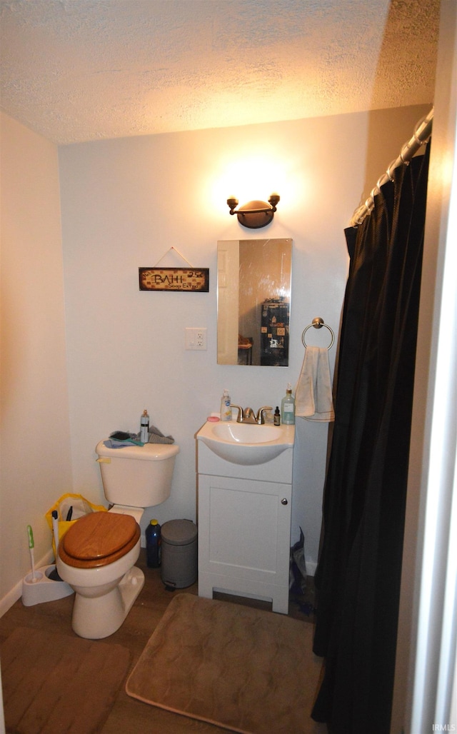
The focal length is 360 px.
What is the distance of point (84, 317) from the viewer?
220 cm

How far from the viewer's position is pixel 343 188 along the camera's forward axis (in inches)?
71.4

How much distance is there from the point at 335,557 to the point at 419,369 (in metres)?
1.14

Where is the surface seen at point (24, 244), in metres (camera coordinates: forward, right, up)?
(1.86, -1.07, 0.64)

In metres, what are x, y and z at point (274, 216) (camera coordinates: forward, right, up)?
(1.92, 0.25, 0.81)

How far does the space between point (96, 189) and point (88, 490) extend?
1879 mm

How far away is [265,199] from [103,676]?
7.77 ft

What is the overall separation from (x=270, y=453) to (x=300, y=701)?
3.19ft

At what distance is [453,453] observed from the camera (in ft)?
1.57

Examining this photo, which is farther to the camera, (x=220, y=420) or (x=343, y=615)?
(x=220, y=420)

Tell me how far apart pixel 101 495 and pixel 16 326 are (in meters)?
1.20

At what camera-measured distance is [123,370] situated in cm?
221

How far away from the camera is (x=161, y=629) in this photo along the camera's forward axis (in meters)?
1.73

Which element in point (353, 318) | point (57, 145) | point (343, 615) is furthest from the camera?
point (57, 145)

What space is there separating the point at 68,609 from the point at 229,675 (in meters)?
0.91

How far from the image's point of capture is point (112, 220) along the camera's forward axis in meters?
2.09

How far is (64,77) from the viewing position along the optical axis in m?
1.49

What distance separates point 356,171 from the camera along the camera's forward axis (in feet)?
5.87

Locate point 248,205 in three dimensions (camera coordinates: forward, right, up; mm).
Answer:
(1857, 103, 842)

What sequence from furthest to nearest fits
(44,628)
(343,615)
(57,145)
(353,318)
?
(57,145) → (44,628) → (353,318) → (343,615)

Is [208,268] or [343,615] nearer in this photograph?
[343,615]

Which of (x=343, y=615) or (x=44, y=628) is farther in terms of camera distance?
(x=44, y=628)

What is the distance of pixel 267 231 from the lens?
1932 millimetres
